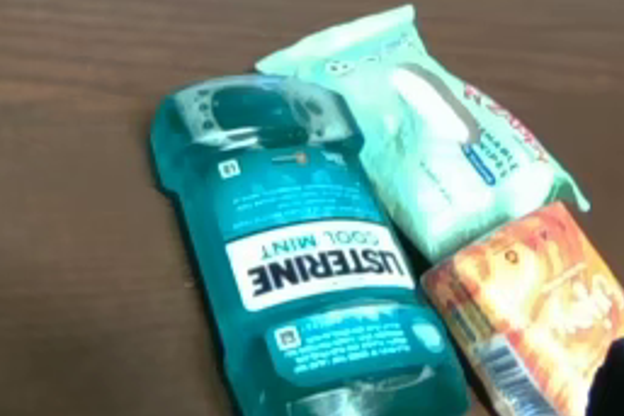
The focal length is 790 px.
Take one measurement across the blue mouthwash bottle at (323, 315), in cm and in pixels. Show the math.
Actual size ≈ 6.0 cm
Edges: (224, 353), (413, 281)
Apparent size = √((413 - 224)² + (353 - 281)²) = 202 px
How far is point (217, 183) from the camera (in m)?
0.257
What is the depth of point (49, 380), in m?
0.231
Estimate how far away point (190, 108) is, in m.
0.274
